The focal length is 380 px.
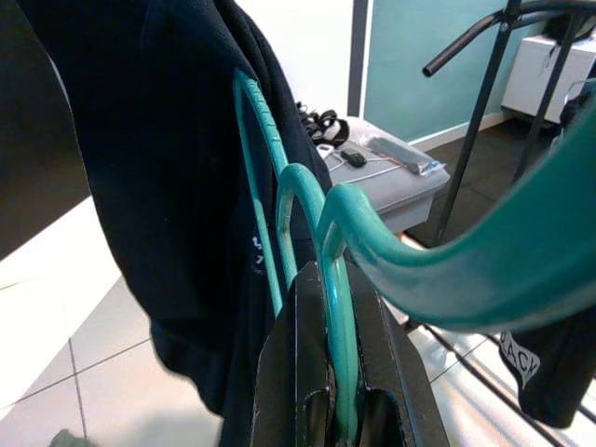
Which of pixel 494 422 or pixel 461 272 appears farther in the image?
pixel 494 422

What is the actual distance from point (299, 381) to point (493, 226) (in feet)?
0.131

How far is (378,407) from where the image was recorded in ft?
0.210

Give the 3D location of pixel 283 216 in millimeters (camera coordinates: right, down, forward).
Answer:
(-5, 0, 127)

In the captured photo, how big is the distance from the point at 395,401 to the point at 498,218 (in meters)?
0.034

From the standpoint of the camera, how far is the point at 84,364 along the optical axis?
1.021 meters

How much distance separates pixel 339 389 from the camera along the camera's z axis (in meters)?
0.067

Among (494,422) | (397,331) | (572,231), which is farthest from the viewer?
(494,422)

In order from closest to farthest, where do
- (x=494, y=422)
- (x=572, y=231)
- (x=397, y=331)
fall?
(x=572, y=231) < (x=397, y=331) < (x=494, y=422)

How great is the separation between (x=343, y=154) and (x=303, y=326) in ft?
3.588

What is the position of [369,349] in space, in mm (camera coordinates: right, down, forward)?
(13, 24, 69)

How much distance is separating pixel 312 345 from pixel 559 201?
46 millimetres

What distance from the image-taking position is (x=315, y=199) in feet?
0.278

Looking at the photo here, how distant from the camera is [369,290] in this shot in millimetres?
81

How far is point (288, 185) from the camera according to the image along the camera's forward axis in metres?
0.101

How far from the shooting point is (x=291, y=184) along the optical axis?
0.098m

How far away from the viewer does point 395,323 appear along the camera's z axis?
0.075 meters

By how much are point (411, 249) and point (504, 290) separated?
1.4 cm

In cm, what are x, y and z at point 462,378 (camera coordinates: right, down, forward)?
(41.5, 41.0, 94.7)

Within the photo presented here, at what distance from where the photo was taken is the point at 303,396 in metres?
0.063

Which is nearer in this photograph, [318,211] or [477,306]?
[477,306]

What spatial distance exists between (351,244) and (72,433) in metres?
1.112
